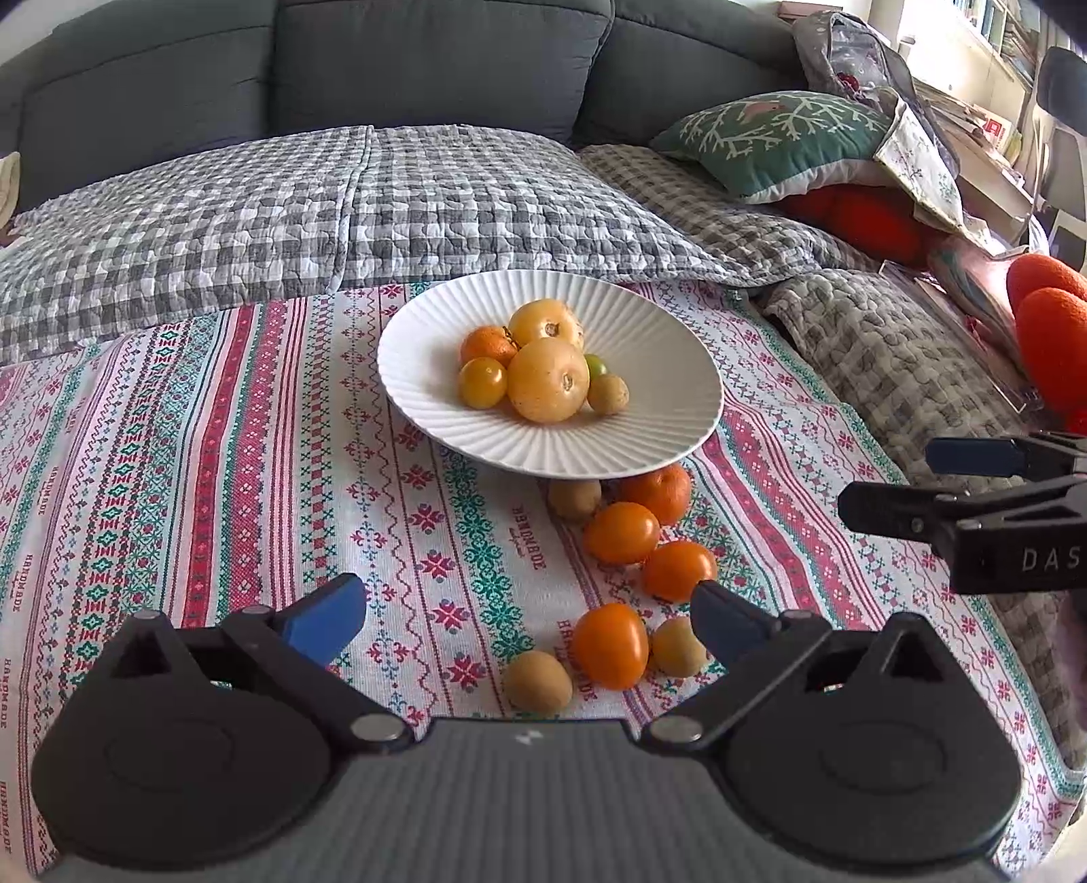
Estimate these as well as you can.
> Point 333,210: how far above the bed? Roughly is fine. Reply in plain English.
Its height is 2 inches.
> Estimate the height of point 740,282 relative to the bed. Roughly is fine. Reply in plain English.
It's 1 inch up.
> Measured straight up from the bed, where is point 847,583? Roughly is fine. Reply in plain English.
It's 0 inches up.
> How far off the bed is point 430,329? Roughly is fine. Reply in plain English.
Its height is 1 inch.
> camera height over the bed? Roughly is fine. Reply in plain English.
It's 8 inches up.
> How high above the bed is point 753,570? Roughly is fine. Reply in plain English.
It's 0 inches up.
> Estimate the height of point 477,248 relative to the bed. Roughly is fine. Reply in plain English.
It's 1 inch up.
